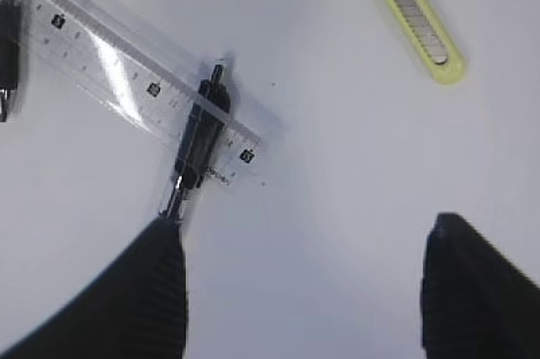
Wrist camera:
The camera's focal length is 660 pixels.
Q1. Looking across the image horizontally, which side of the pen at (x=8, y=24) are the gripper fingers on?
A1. right

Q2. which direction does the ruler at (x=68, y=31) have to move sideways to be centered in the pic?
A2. right

